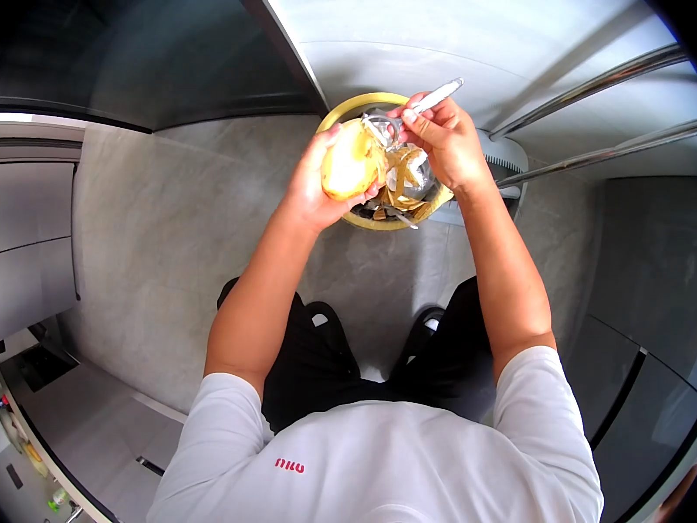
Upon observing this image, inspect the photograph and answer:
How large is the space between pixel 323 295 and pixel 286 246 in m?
0.469

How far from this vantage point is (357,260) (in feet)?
2.522

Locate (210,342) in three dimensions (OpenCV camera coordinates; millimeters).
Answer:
(-189, 110, 321)

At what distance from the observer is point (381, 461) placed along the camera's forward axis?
20.0cm

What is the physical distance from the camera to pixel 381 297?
0.773 metres

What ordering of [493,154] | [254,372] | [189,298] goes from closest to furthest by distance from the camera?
[254,372] → [493,154] → [189,298]

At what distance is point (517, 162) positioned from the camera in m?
0.573

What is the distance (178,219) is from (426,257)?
0.824 meters

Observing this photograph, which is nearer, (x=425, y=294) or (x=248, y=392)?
(x=248, y=392)

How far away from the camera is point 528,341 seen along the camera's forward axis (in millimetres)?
280

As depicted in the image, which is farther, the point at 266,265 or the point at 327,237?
the point at 327,237

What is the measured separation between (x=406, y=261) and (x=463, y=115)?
0.520m

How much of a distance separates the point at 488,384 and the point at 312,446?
11.26 inches

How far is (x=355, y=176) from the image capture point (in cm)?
31.2

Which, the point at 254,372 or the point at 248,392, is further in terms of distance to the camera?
the point at 254,372

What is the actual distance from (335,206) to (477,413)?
35.9cm

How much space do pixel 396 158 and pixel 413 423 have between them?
409 mm

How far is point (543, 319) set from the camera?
0.280 m

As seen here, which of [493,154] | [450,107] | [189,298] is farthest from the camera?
[189,298]

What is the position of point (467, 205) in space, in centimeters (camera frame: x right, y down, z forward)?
(15.6, -7.4, 32.0)

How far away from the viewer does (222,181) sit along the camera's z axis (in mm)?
759

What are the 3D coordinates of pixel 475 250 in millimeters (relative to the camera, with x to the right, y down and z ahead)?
(173, -17, 334)

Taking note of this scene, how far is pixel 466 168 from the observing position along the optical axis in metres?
0.284
